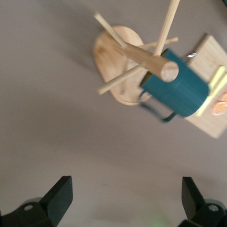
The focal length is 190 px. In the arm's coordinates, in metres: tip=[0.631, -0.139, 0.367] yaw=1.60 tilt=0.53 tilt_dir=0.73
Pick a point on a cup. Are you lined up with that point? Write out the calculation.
Cup: at (178, 91)
Where the gripper would land: (82, 79)
Gap right in the image: about 0.120 m
Gap up in the image: about 0.035 m (measured parallel to the ground, though from here the point appears below the landing spot)
Image right, in the arm's axes = (cos(yaw), sin(yaw)) = (cos(1.60), sin(1.60)) = (-0.029, 1.000)
Image up, in the arm's axes = (-sin(yaw), cos(yaw)) = (-1.000, -0.029)
Move = gap right * image right + gap up * image up = 0.120 * (-0.029, 1.000) + 0.035 * (-1.000, -0.029) = (-0.038, 0.119) m
Goal = tip + move = (0.631, -0.139) + (-0.038, 0.119) = (0.593, -0.020) m
Length of the move = sqrt((-0.038)^2 + 0.119^2) = 0.125 m
Lined up (within 0.02 m)? 0.125 >= 0.02, so no
